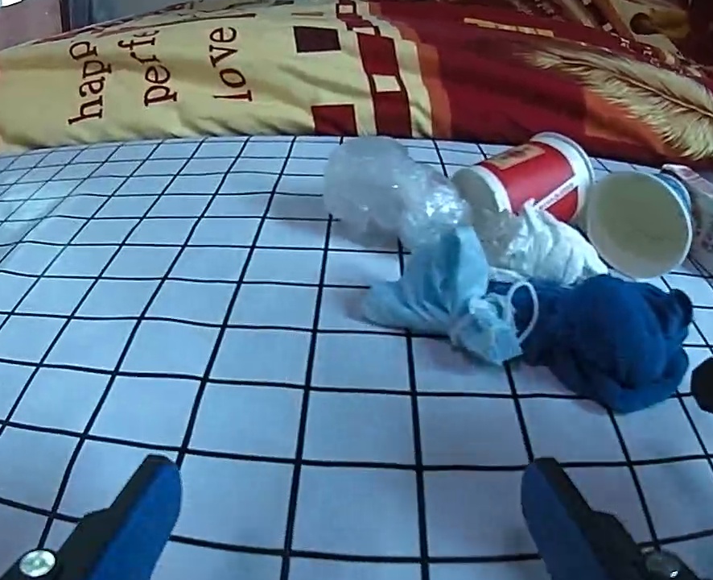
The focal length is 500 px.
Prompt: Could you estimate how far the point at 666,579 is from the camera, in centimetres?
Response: approximately 6.1 centimetres

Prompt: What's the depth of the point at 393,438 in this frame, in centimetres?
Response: approximately 18.7 centimetres

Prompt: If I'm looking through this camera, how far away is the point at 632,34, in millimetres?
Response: approximately 1066 millimetres

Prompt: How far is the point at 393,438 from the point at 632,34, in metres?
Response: approximately 1.387 metres

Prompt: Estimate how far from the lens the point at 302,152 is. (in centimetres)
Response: approximately 44.0 centimetres

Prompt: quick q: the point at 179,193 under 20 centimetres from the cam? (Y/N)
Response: N

